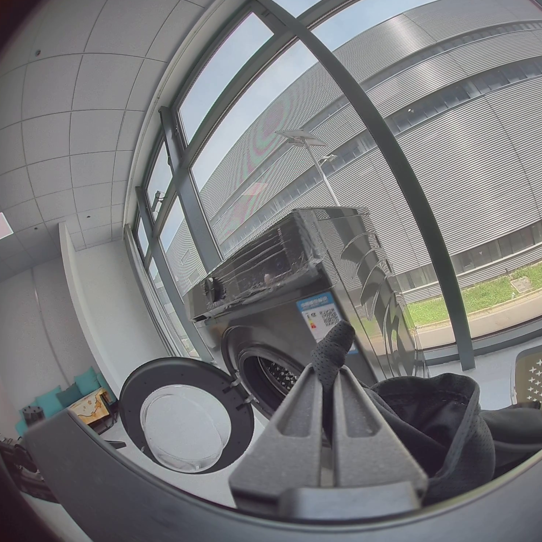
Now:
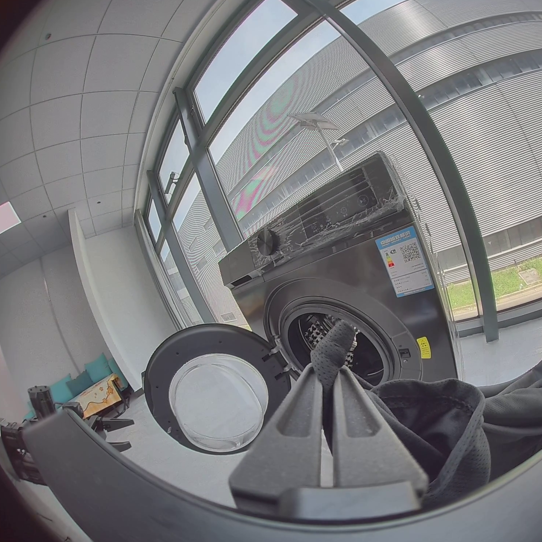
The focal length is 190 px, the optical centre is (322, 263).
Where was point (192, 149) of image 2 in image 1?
[175, 171]
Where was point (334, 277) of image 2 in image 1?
[268, 330]
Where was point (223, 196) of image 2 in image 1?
[204, 218]
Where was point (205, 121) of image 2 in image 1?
[188, 142]
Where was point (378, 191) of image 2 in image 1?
[291, 255]
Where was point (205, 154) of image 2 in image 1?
[187, 176]
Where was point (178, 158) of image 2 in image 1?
[164, 177]
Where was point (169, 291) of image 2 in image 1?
[157, 305]
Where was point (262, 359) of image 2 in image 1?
[223, 391]
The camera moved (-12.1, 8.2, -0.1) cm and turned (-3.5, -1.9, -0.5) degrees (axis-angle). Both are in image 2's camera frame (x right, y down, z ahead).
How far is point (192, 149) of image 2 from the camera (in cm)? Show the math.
In image 1: (175, 171)
Lens distortion: too large to triangulate
Depth by eye ~ 132.0 cm
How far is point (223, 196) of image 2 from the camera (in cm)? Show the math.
In image 1: (204, 218)
Lens distortion: too large to triangulate
Depth by eye ~ 145.5 cm
